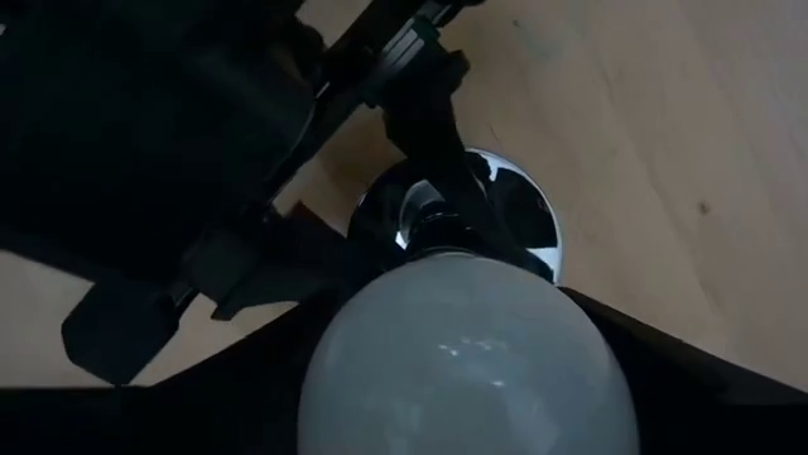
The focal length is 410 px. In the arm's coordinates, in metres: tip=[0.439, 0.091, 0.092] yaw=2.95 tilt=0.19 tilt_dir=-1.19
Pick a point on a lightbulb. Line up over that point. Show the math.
Lightbulb: at (467, 348)
Going straight down, the gripper lands at: (446, 299)
Offset right in the picture ≈ 0.003 m
Offset up in the picture ≈ 0.010 m (measured in the arm's xy plane; from this camera angle, the point appears below the landing spot)
Picture right, in the arm's axes = (cos(yaw), sin(yaw)) = (cos(2.95), sin(2.95)) = (-0.982, 0.190)
Picture up, in the arm's axes = (-sin(yaw), cos(yaw)) = (-0.190, -0.982)
Move = offset right × picture right + offset up × picture up = 0.003 × (-0.982, 0.190) + 0.010 × (-0.190, -0.982) = (-0.005, -0.009) m
Goal = tip + move = (0.439, 0.091) + (-0.005, -0.009) = (0.434, 0.082) m
Distance to move = √((-0.005)² + (-0.009)²) = 0.010 m
Lined up before moving (within 0.02 m)? 0.010 < 0.02, so yes
